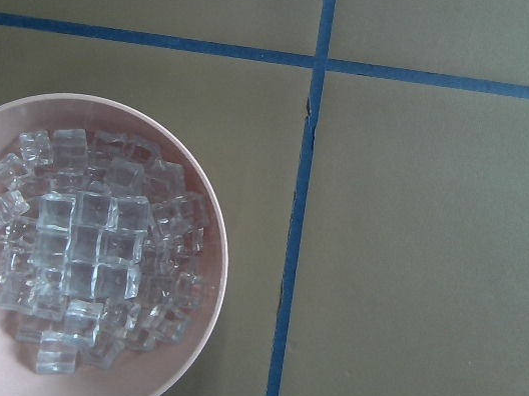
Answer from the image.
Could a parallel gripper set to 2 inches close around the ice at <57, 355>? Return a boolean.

True

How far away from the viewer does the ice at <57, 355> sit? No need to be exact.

0.32 metres.

